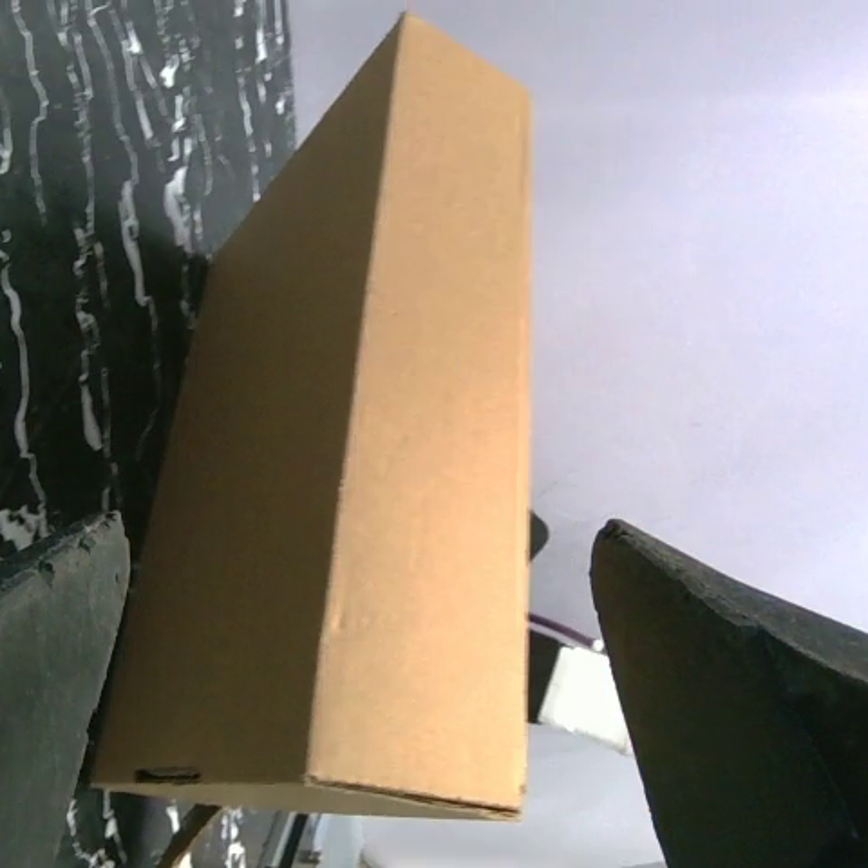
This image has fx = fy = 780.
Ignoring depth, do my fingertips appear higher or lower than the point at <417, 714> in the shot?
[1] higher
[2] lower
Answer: 1
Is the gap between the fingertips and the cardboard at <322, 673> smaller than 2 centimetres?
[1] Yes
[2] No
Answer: 2
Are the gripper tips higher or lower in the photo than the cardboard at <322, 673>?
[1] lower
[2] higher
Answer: 2
